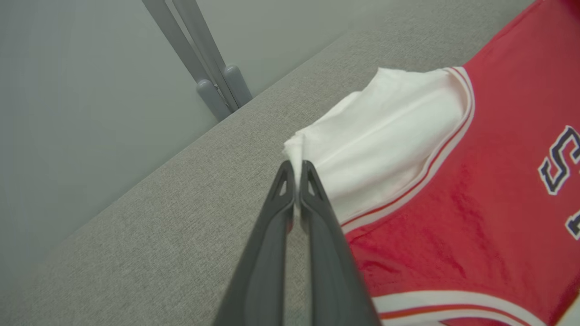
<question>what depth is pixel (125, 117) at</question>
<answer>Maybe 43.8 cm.</answer>
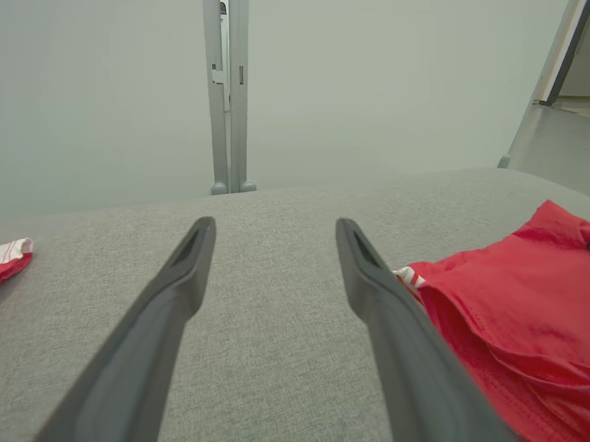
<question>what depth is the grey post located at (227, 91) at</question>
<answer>Maybe 61.8 cm.</answer>
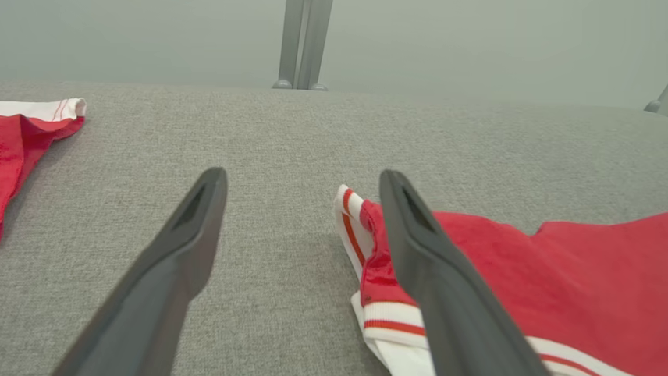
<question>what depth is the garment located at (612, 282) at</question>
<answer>Maybe 23.4 cm.</answer>
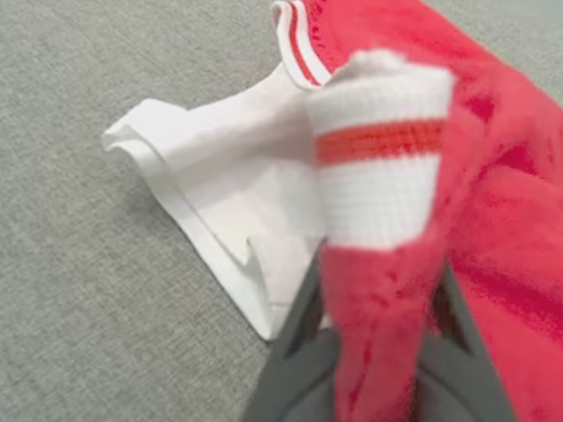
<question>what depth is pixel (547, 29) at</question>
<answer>Maybe 36.7 cm.</answer>
